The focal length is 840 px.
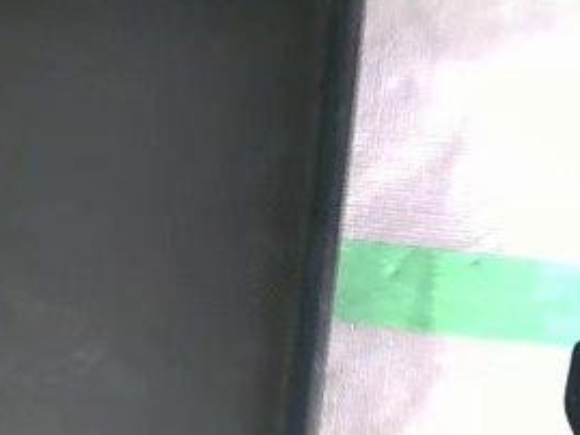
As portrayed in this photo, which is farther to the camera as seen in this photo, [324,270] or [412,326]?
[412,326]

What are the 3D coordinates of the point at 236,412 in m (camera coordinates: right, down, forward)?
(-0.013, 0.046, 0.194)

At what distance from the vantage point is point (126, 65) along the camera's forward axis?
18.6cm

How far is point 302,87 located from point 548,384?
85mm

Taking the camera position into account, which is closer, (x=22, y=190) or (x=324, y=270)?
(x=324, y=270)

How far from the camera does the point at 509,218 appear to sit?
0.187 metres

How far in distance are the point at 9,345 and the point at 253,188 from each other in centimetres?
7.1

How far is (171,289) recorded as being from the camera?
192mm

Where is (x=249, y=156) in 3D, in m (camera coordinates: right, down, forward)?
(-0.010, -0.014, 0.187)

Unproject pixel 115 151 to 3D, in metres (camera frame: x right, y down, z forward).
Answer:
(-0.040, -0.015, 0.188)

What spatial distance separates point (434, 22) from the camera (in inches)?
7.18

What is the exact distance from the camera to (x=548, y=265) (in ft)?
0.616

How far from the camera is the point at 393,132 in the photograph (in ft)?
0.611

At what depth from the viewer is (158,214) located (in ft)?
0.622

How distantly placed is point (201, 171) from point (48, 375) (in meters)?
0.063

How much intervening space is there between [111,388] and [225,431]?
1.14 inches

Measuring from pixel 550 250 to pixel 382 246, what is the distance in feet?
0.117

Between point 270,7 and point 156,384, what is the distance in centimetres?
9.1

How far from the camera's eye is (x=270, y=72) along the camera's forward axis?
0.604 ft

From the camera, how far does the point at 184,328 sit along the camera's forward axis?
193 mm
